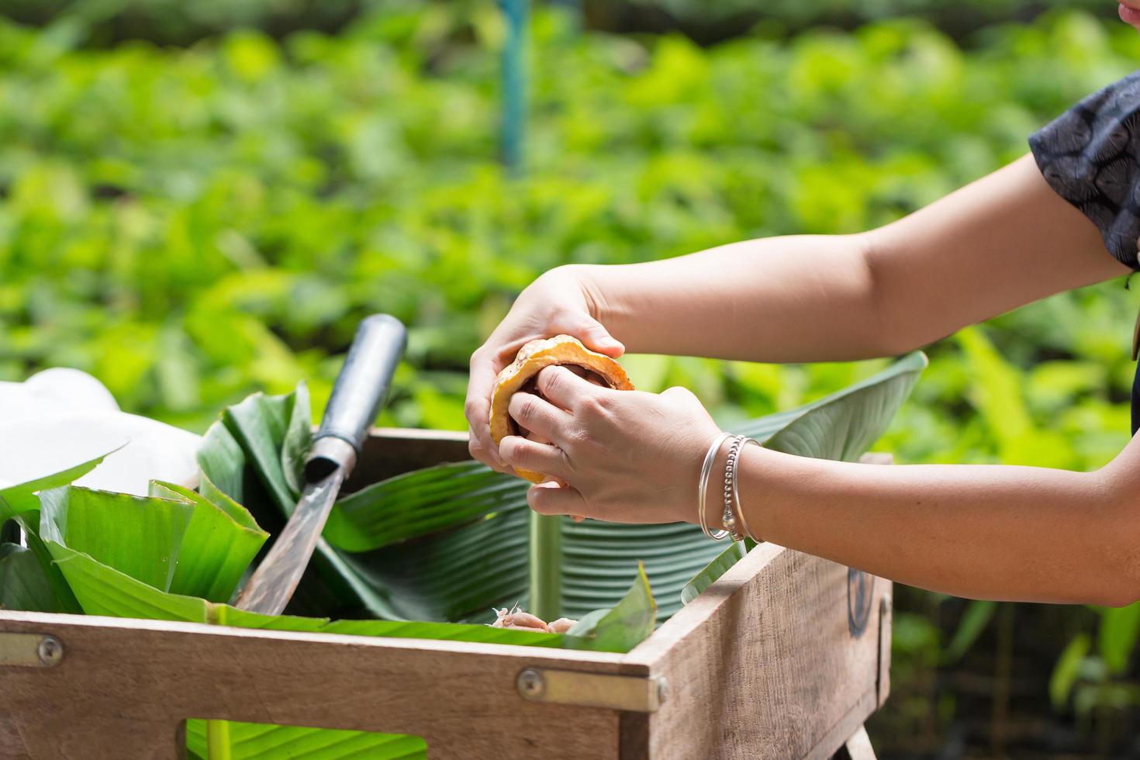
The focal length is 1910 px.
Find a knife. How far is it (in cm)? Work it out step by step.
Position in the image: (329, 461)
Edges: (262, 613), (392, 317)
Size in the image = √((392 − 262)² + (613 − 317)²) = 323 px
Real size ≈ 23.9 cm
Depth = focal length × real size / size in the image = 1910 × 23.9 / 323 = 141.3 cm
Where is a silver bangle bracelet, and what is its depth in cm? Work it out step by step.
Position in the image: (706, 485)
Edges: (706, 534), (717, 435)
Size in the image = √((717 − 706)² + (534 − 435)²) = 100 px
Real size ≈ 6.1 cm
Depth = focal length × real size / size in the image = 1910 × 6.1 / 100 = 116.5 cm
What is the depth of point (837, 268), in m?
1.49
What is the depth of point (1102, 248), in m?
1.46
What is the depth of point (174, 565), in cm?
120.9
